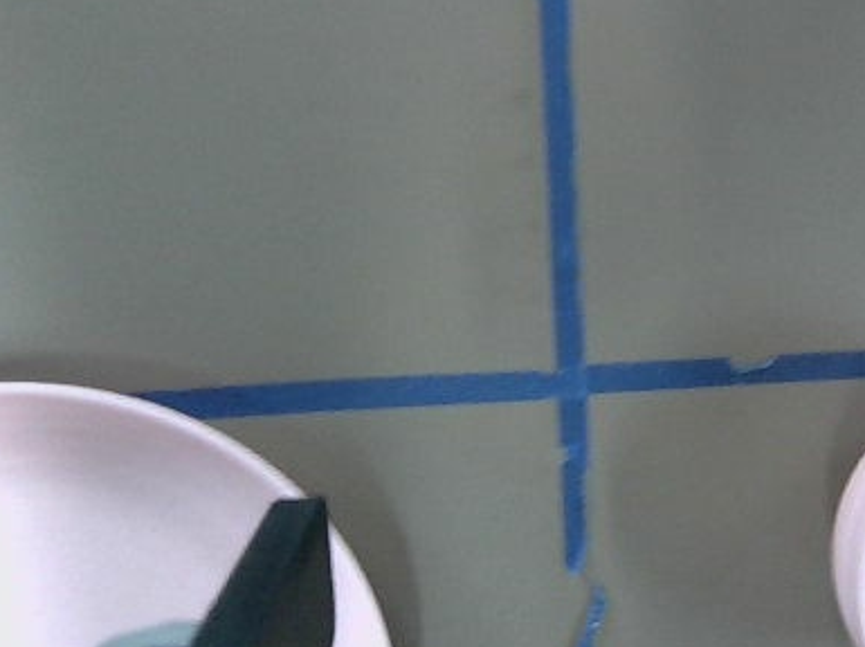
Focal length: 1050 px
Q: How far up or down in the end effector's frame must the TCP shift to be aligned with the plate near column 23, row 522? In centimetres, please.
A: Go 5.9 cm down.
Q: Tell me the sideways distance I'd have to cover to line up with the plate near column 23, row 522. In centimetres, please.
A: It comes to 17.0 cm to the left.
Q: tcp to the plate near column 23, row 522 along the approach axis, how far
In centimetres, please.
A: 12.6 cm or so.
